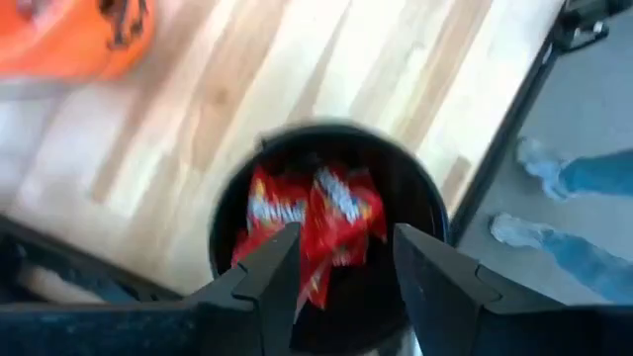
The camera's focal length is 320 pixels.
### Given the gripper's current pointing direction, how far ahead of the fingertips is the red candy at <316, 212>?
Still 0.121 meters.

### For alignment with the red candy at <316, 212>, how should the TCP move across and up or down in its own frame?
It's 0.012 meters to the left and 0.048 meters down in the gripper's frame.

